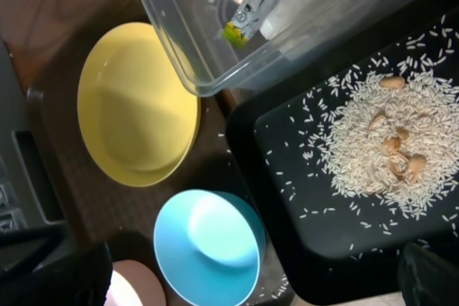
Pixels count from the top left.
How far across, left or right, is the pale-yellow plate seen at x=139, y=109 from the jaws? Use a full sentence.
Compared with the fingertips, the pale-yellow plate seen at x=139, y=109 sits off to the side by 136 mm left.
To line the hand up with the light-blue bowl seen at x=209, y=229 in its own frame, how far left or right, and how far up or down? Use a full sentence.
Aligning the claw with the light-blue bowl seen at x=209, y=229 in the gripper's own frame takes 48 mm left and 134 mm down.
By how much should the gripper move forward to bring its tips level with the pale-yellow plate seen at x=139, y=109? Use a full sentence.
The forward distance from the fingertips along the tool axis to the pale-yellow plate seen at x=139, y=109 is 271 mm.
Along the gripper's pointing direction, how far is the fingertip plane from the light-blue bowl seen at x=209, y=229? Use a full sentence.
Ignoring sideways offset, the light-blue bowl seen at x=209, y=229 is ahead of the fingertips along the tool axis by 192 mm.
